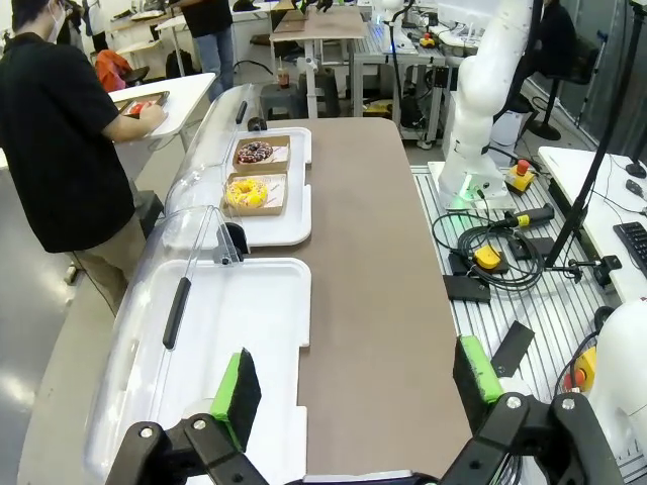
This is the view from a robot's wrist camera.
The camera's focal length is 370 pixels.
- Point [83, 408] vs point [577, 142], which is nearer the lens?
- point [83, 408]
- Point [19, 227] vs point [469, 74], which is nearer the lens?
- point [469, 74]
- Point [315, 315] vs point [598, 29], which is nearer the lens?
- point [315, 315]
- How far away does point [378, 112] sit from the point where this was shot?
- approx. 246 cm
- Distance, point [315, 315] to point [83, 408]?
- approx. 141 cm
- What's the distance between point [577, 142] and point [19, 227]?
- approx. 494 cm
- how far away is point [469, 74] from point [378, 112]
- approx. 176 cm
